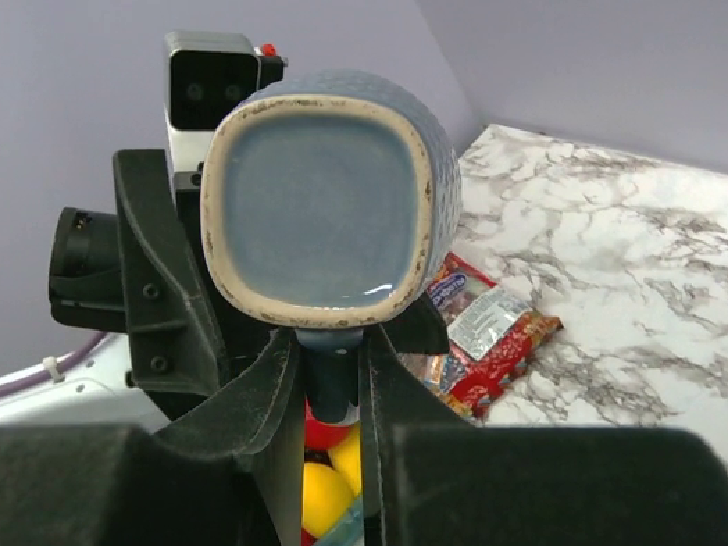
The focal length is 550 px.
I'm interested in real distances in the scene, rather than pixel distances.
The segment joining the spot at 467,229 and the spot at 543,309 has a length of 199 millimeters.
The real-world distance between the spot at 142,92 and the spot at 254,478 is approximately 711 millimeters.
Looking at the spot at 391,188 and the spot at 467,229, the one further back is the spot at 467,229.
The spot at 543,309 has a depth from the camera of 682 millimeters.
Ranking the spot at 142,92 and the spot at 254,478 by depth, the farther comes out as the spot at 142,92.
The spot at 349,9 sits 778 millimeters from the camera.
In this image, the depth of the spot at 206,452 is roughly 66 millimeters.
